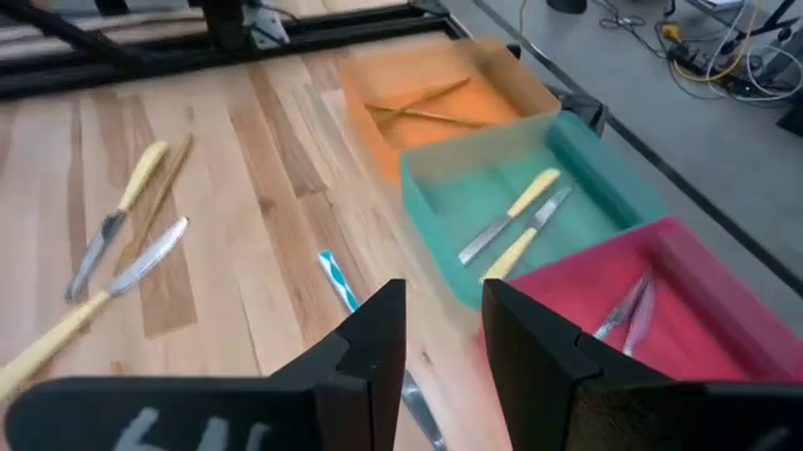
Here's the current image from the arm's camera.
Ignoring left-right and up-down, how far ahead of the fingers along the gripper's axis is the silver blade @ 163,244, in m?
0.304 m
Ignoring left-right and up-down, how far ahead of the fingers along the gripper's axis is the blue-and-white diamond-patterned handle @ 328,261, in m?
0.303 m
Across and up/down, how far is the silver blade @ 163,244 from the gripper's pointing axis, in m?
Left: 0.272 m, then down: 0.115 m
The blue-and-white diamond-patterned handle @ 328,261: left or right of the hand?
Left
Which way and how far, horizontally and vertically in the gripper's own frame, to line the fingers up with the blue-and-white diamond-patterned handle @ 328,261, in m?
Left: 0.096 m, then down: 0.134 m
